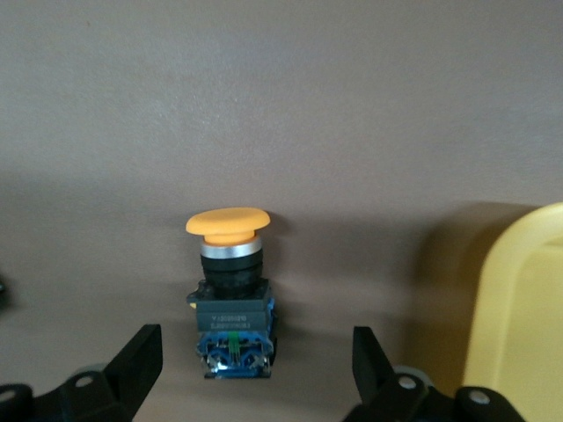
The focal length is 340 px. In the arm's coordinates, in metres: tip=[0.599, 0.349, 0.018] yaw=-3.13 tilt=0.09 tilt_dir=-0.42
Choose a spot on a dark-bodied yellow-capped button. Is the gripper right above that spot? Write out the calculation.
Dark-bodied yellow-capped button: pixel (230, 290)
Going straight down, the gripper lands at: (261, 336)
Error right in the picture ≈ -0.013 m
Error up in the picture ≈ 0.025 m
Picture right, in the arm's axes = (cos(yaw), sin(yaw)) = (cos(-3.13), sin(-3.13)) = (-1.000, -0.012)
Picture up, in the arm's axes = (-sin(yaw), cos(yaw)) = (0.012, -1.000)
Move = error right · picture right + error up · picture up = -0.013 · (-1.000, -0.012) + 0.025 · (0.012, -1.000) = (0.013, -0.025) m
Target = tip + move = (0.599, 0.349) + (0.013, -0.025) = (0.612, 0.324) m
Distance to move = √(0.013² + (-0.025)²) = 0.028 m
Lined up (within 0.02 m)? 0.028 ≥ 0.02, so no
